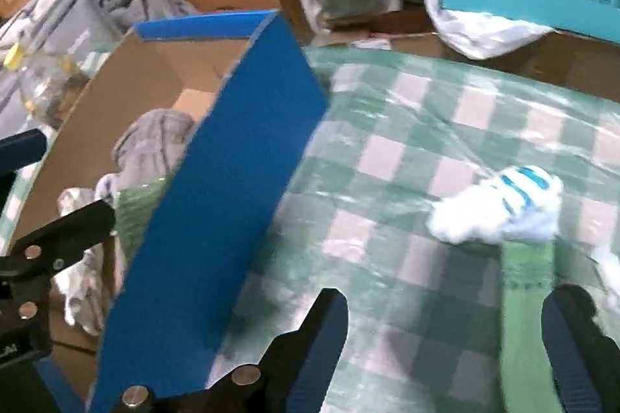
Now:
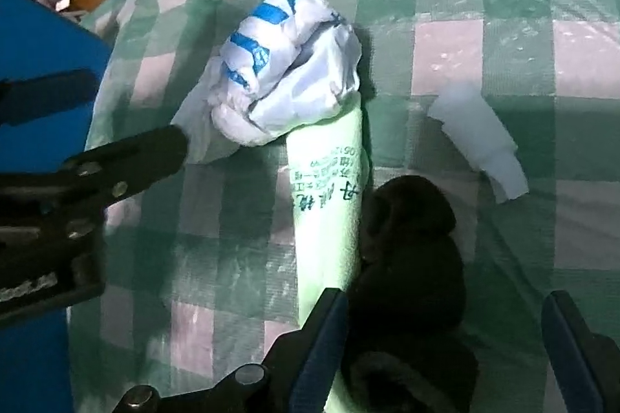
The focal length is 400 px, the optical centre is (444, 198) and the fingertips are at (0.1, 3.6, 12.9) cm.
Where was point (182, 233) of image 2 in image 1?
[405, 280]
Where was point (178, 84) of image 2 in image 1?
[407, 171]
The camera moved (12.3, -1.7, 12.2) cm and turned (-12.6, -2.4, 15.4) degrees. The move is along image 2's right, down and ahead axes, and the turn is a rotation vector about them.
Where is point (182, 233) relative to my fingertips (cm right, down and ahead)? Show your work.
Same point in image 1: (405, 280)
Lens distortion: too large to triangulate
Depth ≈ 16.9 cm
Right of the camera ≈ -13.2 cm
Down from the camera ≈ 1.8 cm
From the fingertips = (right, down, depth) − fingertips = (-13.2, 1.8, 16.9) − (0.1, 3.6, 12.9) = (-13.3, -1.8, 4.0) cm
Would closing now pinch that exact spot? no
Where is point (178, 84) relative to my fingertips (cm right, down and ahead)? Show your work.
Same point in image 1: (407, 171)
Lens distortion: too large to triangulate
Depth ≈ 18.4 cm
Right of the camera ≈ -15.1 cm
Down from the camera ≈ -6.5 cm
From the fingertips = (right, down, depth) − fingertips = (-15.1, -6.5, 18.4) − (0.1, 3.6, 12.9) = (-15.2, -10.1, 5.5) cm
Would closing now pinch that exact spot? no
